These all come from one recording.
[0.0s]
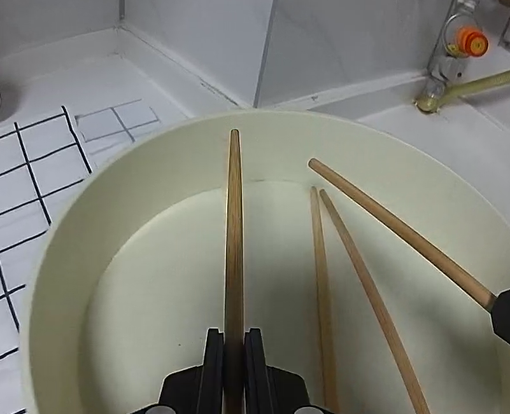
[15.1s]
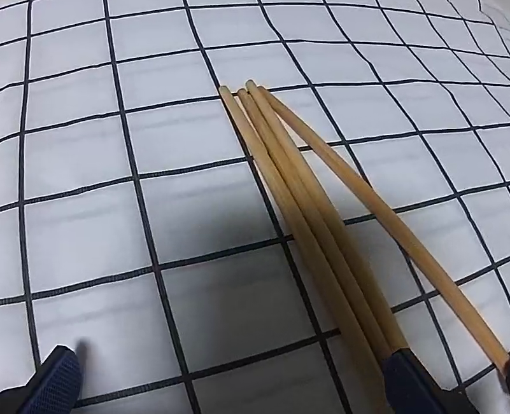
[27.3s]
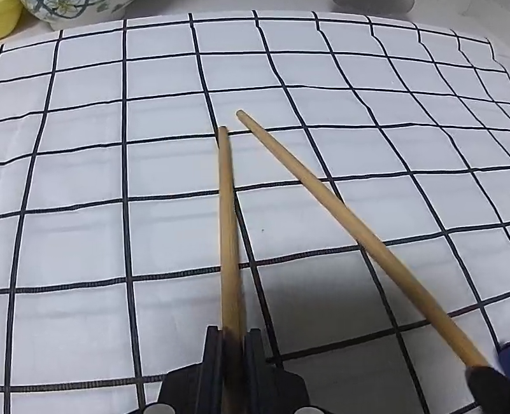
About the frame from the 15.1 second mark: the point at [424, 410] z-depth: 80 mm
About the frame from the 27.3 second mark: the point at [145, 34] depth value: 241 mm
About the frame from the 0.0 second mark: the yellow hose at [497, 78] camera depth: 377 mm
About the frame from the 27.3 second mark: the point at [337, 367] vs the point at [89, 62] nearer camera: The point at [337, 367]
